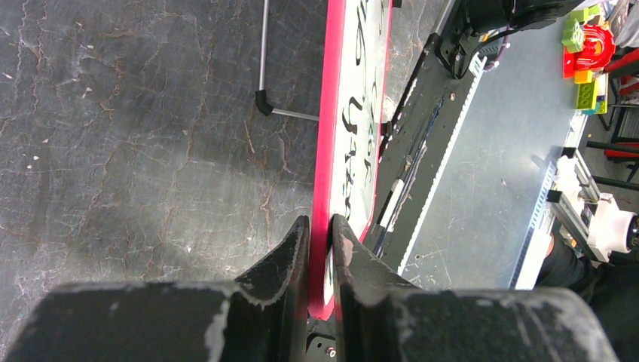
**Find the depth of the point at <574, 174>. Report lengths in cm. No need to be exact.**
78

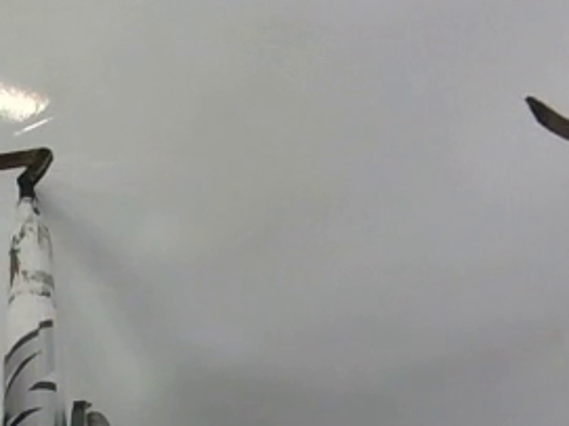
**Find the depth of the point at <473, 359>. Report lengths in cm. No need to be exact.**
18

